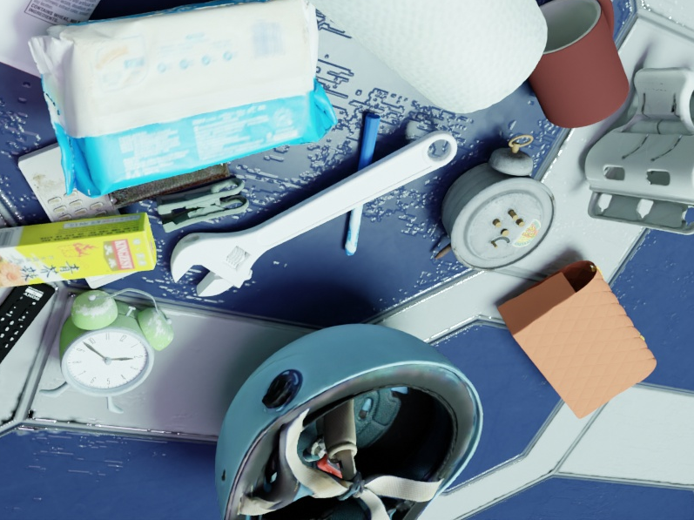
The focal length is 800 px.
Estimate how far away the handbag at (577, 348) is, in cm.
85.8
